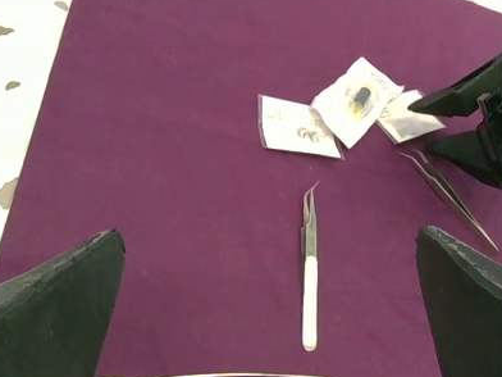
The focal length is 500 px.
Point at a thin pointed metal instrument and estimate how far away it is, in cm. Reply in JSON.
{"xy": [430, 173], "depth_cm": 43.7}
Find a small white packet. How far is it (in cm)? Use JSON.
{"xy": [350, 104], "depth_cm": 43.4}
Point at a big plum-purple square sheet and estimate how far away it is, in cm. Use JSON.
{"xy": [208, 7], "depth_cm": 43.4}
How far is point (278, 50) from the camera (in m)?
0.44
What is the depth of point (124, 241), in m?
0.29
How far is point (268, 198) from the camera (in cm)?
35.3
